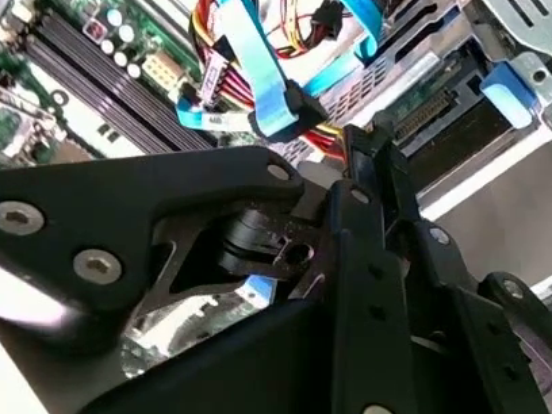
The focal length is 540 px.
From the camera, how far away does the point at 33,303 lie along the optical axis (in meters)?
0.068

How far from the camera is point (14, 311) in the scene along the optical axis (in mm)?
70

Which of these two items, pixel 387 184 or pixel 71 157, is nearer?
pixel 387 184

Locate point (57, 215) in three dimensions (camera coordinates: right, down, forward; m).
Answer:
(-0.030, 0.001, 0.077)

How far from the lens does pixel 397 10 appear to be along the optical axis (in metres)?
0.239

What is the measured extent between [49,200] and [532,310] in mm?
96

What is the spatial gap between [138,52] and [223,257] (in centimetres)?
22.7

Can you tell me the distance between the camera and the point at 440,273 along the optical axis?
0.111 metres

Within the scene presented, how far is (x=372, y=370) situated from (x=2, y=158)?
347 millimetres

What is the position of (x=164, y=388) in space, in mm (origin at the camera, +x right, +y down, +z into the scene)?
(-13, 22, 65)

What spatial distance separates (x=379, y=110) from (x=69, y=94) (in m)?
0.233

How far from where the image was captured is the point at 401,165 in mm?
149

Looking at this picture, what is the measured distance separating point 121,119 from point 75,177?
0.839ft

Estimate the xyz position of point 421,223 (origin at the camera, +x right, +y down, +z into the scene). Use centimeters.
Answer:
(3.5, 0.4, 12.7)

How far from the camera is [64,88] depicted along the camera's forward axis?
1.070ft

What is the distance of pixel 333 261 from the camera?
9.3cm

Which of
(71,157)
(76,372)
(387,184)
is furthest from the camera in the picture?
(71,157)

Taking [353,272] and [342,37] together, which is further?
[342,37]

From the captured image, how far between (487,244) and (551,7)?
138 millimetres

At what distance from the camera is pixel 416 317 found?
0.357ft

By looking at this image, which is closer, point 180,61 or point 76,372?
point 76,372

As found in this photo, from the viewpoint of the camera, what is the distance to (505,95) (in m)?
0.139

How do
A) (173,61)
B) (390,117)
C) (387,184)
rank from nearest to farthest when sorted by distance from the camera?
(387,184), (390,117), (173,61)
